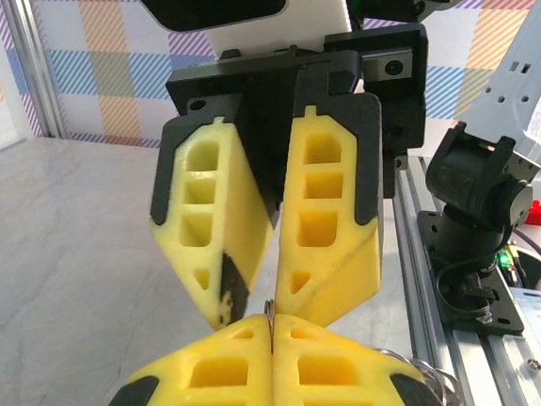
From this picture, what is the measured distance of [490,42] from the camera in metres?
0.573

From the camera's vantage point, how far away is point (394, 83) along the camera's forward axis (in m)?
0.132

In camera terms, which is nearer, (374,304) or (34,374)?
(34,374)

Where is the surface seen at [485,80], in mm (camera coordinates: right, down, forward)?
(355, -202, 601)

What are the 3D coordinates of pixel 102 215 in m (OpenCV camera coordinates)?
(-0.230, 0.017, 0.502)

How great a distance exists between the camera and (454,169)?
0.345 metres

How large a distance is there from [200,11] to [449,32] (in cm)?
60.2

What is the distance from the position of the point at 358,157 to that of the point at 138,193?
1.663ft

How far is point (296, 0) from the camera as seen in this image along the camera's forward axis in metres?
0.115

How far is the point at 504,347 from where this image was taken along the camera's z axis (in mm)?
323

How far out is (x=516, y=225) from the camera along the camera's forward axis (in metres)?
0.339

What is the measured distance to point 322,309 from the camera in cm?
9.7

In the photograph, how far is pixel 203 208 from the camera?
10.9 centimetres

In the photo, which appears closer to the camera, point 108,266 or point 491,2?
point 108,266

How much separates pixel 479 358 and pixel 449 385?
0.148 feet

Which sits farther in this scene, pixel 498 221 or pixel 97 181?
pixel 97 181

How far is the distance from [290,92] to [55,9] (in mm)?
784

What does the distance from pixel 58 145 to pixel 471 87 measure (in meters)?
0.766

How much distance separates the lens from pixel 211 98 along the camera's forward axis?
0.424ft

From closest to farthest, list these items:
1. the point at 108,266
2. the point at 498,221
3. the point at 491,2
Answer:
1. the point at 498,221
2. the point at 108,266
3. the point at 491,2

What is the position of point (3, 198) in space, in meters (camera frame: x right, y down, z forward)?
(-0.392, -0.007, 0.536)

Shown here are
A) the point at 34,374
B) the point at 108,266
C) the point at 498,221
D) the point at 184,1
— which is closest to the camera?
the point at 184,1

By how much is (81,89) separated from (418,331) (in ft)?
2.543
